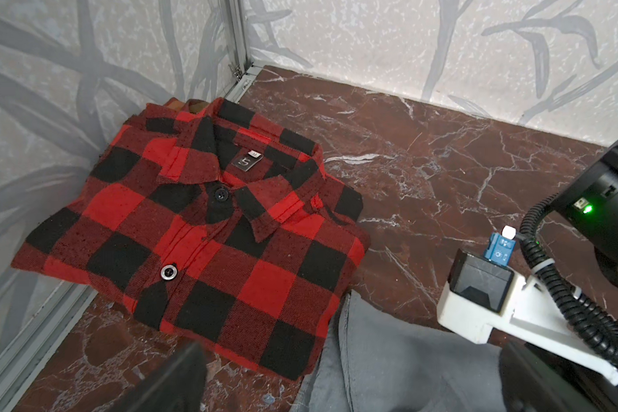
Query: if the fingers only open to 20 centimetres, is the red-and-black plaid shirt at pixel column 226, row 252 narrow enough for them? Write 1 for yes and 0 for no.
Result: 0
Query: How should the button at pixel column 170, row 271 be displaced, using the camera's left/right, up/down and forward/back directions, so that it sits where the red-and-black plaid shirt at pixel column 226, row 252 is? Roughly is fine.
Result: 4 centimetres to the right, then 1 centimetre up, then 2 centimetres forward
